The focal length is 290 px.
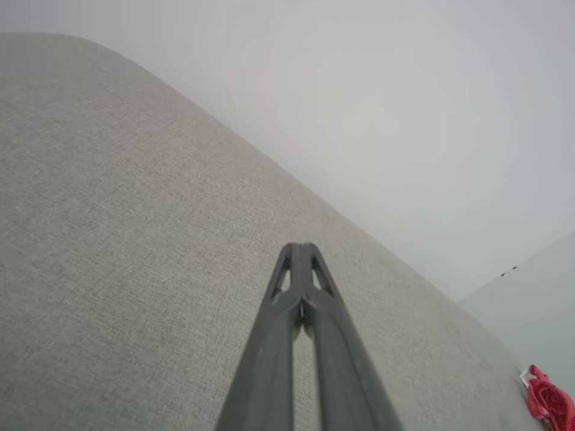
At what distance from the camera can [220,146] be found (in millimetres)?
397

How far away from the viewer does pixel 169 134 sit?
1.118 ft

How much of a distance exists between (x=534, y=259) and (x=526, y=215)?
158 millimetres

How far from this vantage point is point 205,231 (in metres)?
0.264

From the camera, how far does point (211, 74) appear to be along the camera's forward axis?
56.3 centimetres

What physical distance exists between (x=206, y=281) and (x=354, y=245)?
254mm

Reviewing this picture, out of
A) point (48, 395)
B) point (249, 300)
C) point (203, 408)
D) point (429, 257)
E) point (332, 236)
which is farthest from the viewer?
point (429, 257)

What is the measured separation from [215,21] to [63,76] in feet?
1.002

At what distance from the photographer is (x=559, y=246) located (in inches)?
27.97

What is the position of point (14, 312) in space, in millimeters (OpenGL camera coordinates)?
(-140, -50, -151)

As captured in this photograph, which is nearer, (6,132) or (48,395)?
(48,395)

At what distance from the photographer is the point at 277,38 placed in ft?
1.707

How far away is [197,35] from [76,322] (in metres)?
0.536

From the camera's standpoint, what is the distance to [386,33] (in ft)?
1.635

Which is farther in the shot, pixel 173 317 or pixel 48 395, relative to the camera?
pixel 173 317

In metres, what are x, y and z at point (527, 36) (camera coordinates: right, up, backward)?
(0.426, 0.318, -0.471)

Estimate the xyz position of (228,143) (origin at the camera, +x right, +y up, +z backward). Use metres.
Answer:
(-0.084, 0.104, -0.421)

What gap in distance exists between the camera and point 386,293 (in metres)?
0.381

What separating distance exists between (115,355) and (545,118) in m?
0.778

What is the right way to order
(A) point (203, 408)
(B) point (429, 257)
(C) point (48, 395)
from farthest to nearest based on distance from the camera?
(B) point (429, 257) > (A) point (203, 408) > (C) point (48, 395)

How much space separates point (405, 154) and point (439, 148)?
72 mm

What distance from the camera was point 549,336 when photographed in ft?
2.911

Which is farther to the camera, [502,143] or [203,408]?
[502,143]
